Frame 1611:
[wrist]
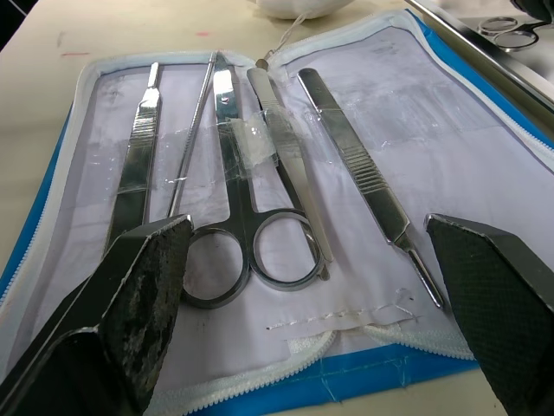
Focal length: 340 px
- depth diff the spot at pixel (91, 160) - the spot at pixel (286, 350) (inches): 1.7
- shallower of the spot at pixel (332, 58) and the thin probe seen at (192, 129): thin probe seen at (192, 129)
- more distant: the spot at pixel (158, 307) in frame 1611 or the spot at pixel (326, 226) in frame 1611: spot at pixel (326, 226) in frame 1611
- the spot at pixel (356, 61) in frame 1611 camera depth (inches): 6.9
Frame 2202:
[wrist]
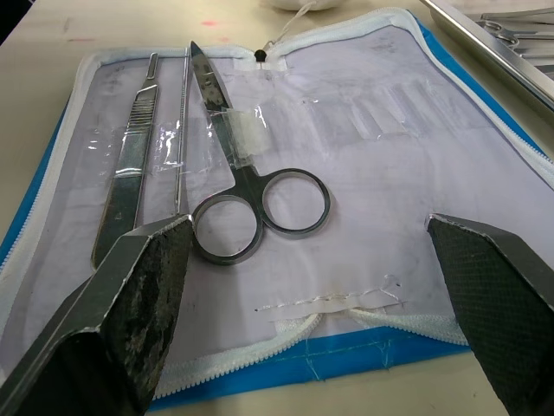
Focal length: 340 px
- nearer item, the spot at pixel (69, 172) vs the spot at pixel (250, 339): spot at pixel (250, 339)
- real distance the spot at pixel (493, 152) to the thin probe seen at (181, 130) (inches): 4.8
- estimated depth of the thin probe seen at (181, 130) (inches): 5.3
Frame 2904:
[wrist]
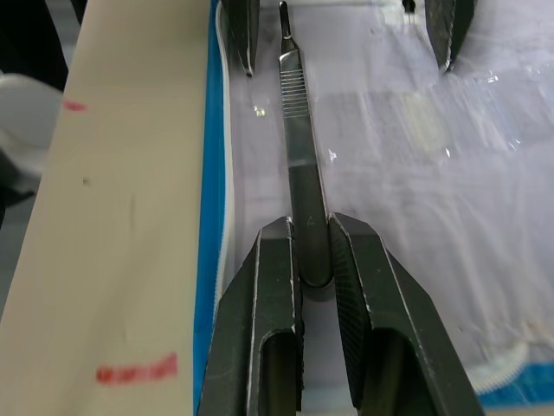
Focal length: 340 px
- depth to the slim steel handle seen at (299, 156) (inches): 4.3
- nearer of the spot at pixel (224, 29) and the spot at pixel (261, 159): spot at pixel (261, 159)
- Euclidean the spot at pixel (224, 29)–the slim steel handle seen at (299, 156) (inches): 2.5
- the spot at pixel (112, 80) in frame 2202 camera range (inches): 6.2
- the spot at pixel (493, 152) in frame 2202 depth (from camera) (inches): 5.0
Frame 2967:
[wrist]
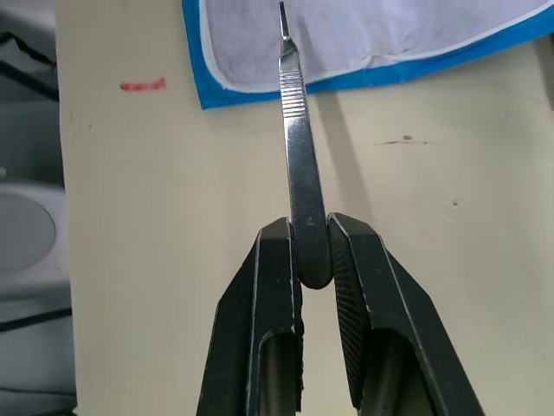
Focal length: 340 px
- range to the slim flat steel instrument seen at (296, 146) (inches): 4.0
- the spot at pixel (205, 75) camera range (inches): 6.4
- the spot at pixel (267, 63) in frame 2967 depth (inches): 6.4
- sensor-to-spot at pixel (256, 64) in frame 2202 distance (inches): 6.8
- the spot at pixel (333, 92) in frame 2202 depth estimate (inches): 6.1
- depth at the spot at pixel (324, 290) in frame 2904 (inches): 3.8
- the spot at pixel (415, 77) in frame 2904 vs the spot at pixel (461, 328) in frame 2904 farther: spot at pixel (415, 77) in frame 2904
